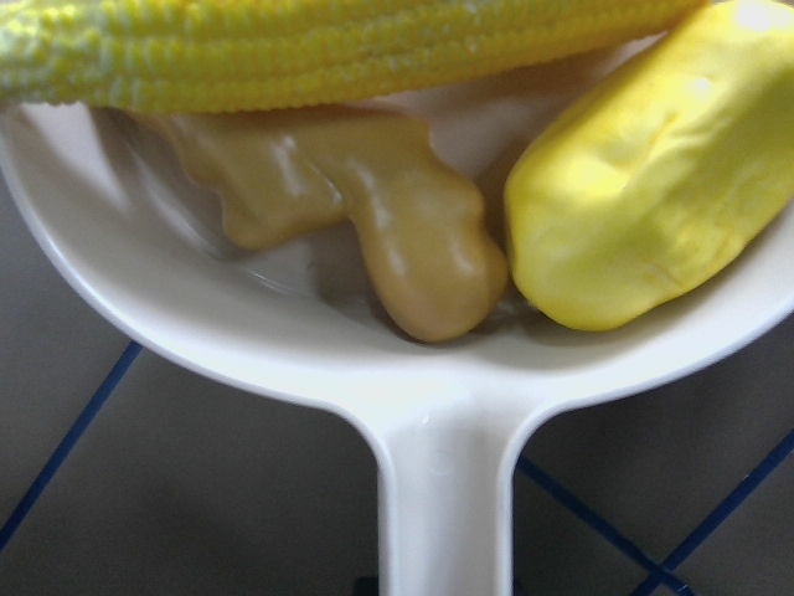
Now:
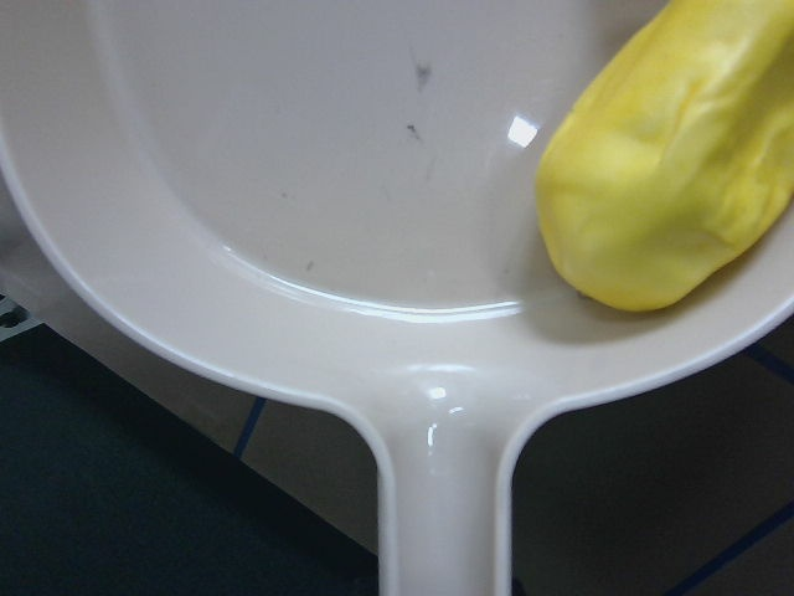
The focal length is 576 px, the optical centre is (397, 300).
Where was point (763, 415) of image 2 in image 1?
[555, 546]
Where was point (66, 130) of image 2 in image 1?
out of view
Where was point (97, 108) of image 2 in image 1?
out of view
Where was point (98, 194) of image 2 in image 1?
out of view
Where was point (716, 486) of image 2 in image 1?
out of view
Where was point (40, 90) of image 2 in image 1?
out of view
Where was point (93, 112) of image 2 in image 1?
out of view
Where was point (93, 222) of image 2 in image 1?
out of view
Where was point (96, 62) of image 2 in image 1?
out of view
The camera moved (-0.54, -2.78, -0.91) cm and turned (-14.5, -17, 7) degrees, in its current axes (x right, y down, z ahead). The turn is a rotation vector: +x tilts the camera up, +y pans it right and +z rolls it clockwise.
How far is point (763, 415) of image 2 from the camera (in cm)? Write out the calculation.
In image 1: (555, 546)
Lens distortion: small
Corrected for the turn = (555, 546) rotated by (14.5, 17, -7) degrees = (765, 376)
Parallax in y = 376 - 415 = -39 px
Pixels from centre = 376 - 300 = 76 px
Depth = (focal length · move down - pixels from centre · move ahead) / parallax = (576 · (-2.78) - 76 · (-0.91)) / (-39) = (-1601.28 - (-69.16)) / (-39) = -1532.12 / (-39) = 39.3 cm
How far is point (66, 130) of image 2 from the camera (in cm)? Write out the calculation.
In image 1: out of view, so can't triangulate
Estimated depth ≈ 16.4 cm
